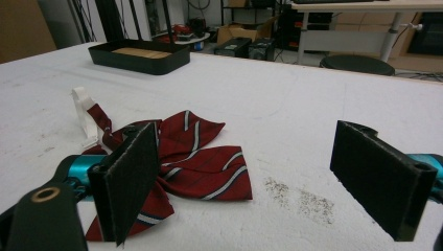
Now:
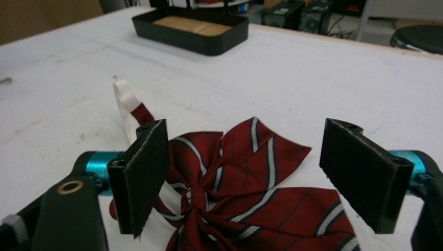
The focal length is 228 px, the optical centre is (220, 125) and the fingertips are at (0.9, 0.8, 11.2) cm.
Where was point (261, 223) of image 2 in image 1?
[184, 166]
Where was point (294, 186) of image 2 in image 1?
[211, 147]
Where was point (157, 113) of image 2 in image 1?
[110, 115]
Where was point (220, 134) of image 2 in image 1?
[160, 121]
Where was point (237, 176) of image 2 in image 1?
[170, 144]
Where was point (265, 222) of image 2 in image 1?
[187, 166]
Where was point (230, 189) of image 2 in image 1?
[164, 152]
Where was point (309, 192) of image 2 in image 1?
[221, 149]
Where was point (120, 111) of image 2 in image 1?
[78, 114]
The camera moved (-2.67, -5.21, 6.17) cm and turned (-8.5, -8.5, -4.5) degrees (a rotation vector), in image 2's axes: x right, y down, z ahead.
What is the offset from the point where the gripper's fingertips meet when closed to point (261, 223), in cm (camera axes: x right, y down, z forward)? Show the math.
Match in image 1: (184, 166)
Lens distortion: small
Corrected for the turn = (184, 166) rotated by (8.5, 8.5, 4.5) degrees = (217, 130)
Shift in y = 130 − 223 = -93 px
Pixels from centre = 130 − 125 = 5 px
Depth = (focal length × move down − pixels from centre × move ahead) ÷ shift = (228 × (-5.21) − 5 × 6.17) ÷ (-93) = (-1187.88 − 30.85) ÷ (-93) = -1218.73 ÷ (-93) = 13.1 cm
Right of the camera = (x − centre x) × depth ÷ focal length = (261 − 220) × 13.1 ÷ 228 = 2.4 cm
Down from the camera = (y − centre y) × depth ÷ focal length = (223 − 125) × 13.1 ÷ 228 = 5.6 cm
Offset = (right, down, depth) − fingertips = (2.4, 5.6, 13.1) − (0.9, 0.8, 11.2) = (1.5, 4.8, 1.9) cm
Would closing now pinch that exact spot? no
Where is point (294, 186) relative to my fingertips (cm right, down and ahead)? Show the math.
Match in image 1: (211, 147)
Lens distortion: small
Corrected for the turn = (211, 147) rotated by (8.5, 8.5, 4.5) degrees = (245, 114)
Shift in y = 114 − 186 = -72 px
Pixels from centre = 114 − 125 = -11 px
Depth = (focal length × move down − pixels from centre × move ahead) ÷ shift = (228 × (-5.21) − (-11) × 6.17) ÷ (-72) = (-1187.88 − (-67.87)) ÷ (-72) = -1120.01 ÷ (-72) = 15.6 cm
Right of the camera = (x − centre x) × depth ÷ focal length = (294 − 220) × 15.6 ÷ 228 = 5.1 cm
Down from the camera = (y − centre y) × depth ÷ focal length = (186 − 125) × 15.6 ÷ 228 = 4.2 cm
Offset = (right, down, depth) − fingertips = (5.1, 4.2, 15.6) − (0.9, 0.8, 11.2) = (4.2, 3.4, 4.4) cm
Would closing now pinch that exact spot? no
